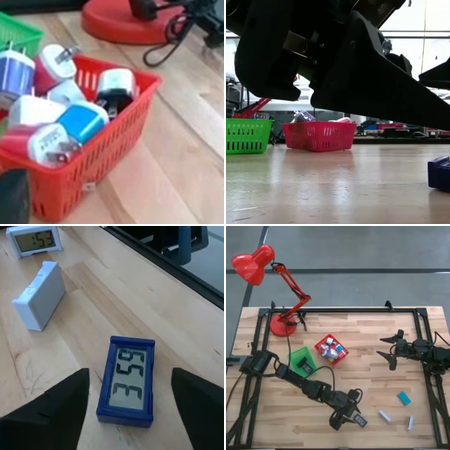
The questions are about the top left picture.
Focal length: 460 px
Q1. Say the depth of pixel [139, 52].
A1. The camera is separated from pixel [139, 52] by 22.5 inches.

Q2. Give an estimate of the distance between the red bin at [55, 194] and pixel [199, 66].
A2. The vector from the red bin at [55, 194] to pixel [199, 66] has a length of 12.2 inches.

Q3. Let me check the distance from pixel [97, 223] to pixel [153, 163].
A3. The real-world distance between pixel [97, 223] and pixel [153, 163] is approximately 3.2 inches.

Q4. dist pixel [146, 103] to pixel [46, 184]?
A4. The 3D distance between pixel [146, 103] and pixel [46, 184] comes to 4.6 inches.

